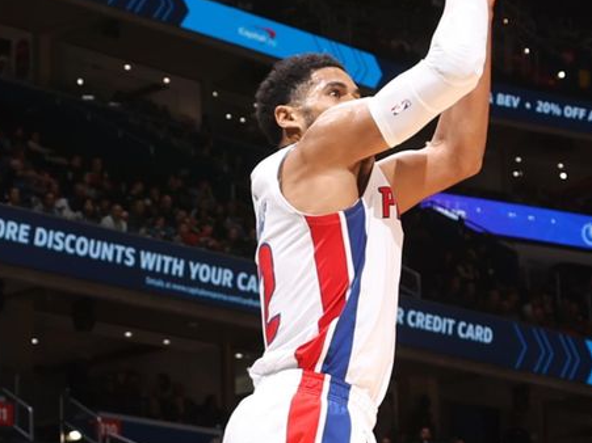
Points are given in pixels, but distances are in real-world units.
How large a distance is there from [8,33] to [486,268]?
9815 millimetres

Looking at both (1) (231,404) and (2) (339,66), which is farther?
(1) (231,404)

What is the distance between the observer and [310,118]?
4714mm

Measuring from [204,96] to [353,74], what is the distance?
13.5 feet

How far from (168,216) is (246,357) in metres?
5.57

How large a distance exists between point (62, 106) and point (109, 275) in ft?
15.7

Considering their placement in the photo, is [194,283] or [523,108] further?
[523,108]

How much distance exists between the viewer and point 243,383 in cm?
3382

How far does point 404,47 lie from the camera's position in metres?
34.8

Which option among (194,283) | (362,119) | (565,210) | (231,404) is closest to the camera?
(362,119)

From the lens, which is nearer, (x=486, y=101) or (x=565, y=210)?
(x=486, y=101)

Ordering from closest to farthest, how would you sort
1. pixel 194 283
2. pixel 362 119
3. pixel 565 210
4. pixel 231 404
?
pixel 362 119
pixel 194 283
pixel 231 404
pixel 565 210

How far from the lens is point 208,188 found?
30.0 metres

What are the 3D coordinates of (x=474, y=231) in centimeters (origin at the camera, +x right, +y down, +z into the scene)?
(347, 19, 3543)

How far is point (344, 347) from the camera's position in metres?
4.51

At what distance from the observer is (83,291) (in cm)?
2690

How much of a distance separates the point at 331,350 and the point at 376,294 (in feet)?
0.60

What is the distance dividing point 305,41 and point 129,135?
4201mm

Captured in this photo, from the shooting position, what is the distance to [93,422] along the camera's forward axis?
25.6m

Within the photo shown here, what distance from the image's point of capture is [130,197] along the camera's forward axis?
28.6 metres

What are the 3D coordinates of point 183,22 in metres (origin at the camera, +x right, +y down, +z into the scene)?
(-1.93, -3.40, 31.39)

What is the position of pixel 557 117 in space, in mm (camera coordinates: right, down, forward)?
(5258, -2102, 36696)

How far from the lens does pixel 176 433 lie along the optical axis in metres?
27.9
